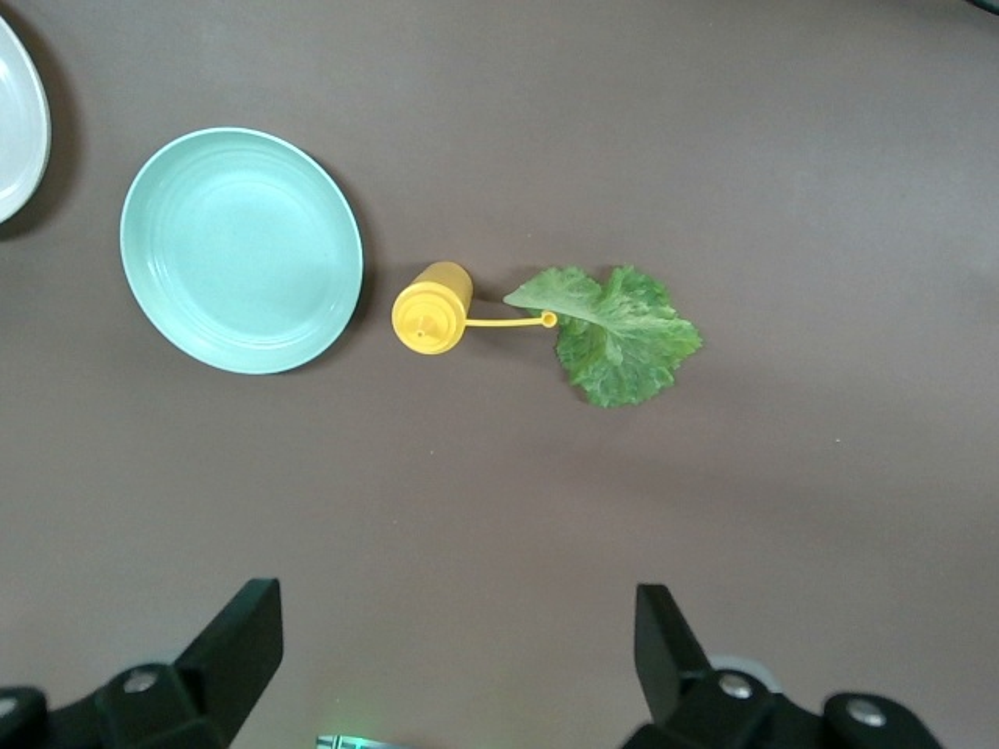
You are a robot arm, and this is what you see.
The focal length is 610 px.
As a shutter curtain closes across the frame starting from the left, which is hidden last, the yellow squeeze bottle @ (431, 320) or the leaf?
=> the leaf
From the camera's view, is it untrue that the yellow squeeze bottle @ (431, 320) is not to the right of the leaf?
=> no
